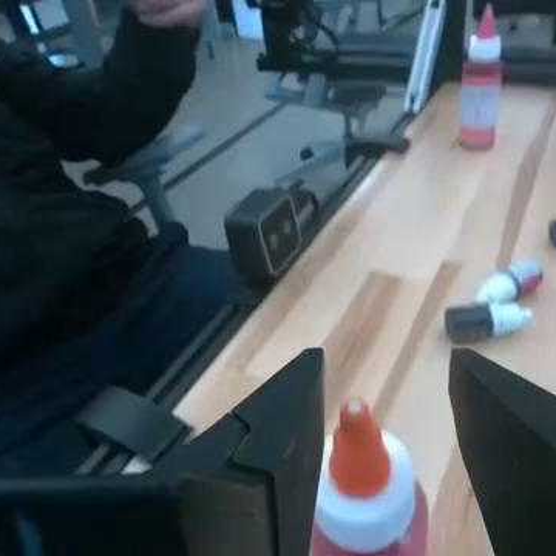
> A horizontal scan of the image sees the red-capped food coloring bottle seen at (481,91) before the orange-capped bottle seen at (371,511). At which edge, left or right, does the scan finish?
left
> With the photo rotated by two full turns, is the red-capped food coloring bottle seen at (481,91) to the right or left of the orange-capped bottle seen at (371,511)?
right
> To focus on the red-capped food coloring bottle seen at (481,91) instead of the orange-capped bottle seen at (371,511), should a photographer set the lens farther or nearer?
farther
